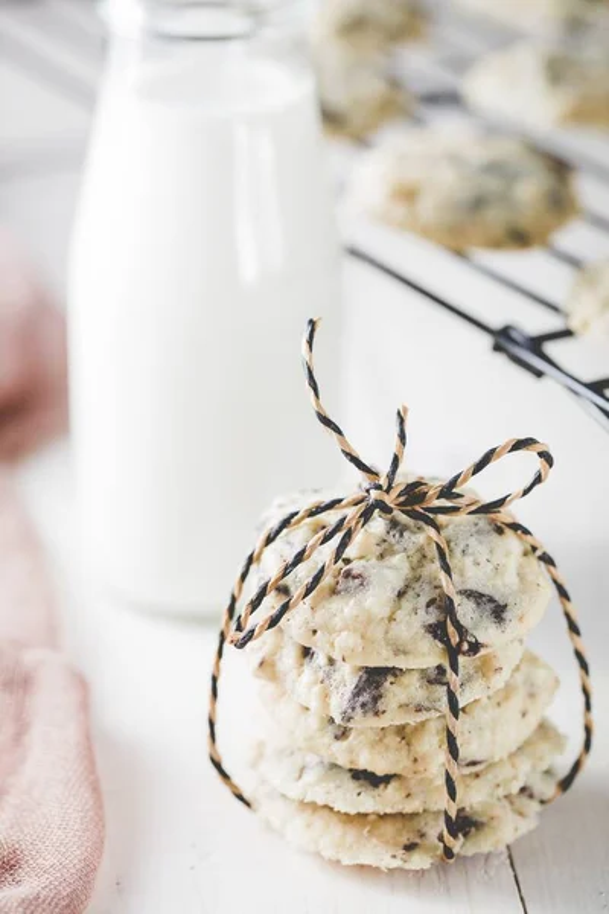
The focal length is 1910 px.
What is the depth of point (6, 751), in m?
0.41
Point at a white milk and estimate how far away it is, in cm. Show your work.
Pixel: (198, 322)
Endpoints: (171, 605), (221, 57)
Size in pixels = √((221 - 171)² + (605 - 57)²) = 550 px
Physical size ≈ 13.2 cm
Distance = focal length × physical size / size in pixels = 1910 × 13.2 / 550 = 45.8 cm
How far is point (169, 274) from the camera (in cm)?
45.0
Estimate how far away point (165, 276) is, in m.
0.45
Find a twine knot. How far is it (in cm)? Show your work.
Pixel: (419, 512)
Endpoints: (309, 320), (556, 791)
Size in pixels = √((556 - 309)² + (791 - 320)²) = 532 px
Physical size ≈ 10.0 cm
Distance = focal length × physical size / size in pixels = 1910 × 10.0 / 532 = 35.9 cm
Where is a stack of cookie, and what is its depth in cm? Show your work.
Pixel: (398, 693)
Endpoints: (382, 867), (422, 529)
Size in pixels = √((422 - 382)² + (867 - 529)²) = 340 px
Physical size ≈ 6.6 cm
Distance = focal length × physical size / size in pixels = 1910 × 6.6 / 340 = 37.1 cm
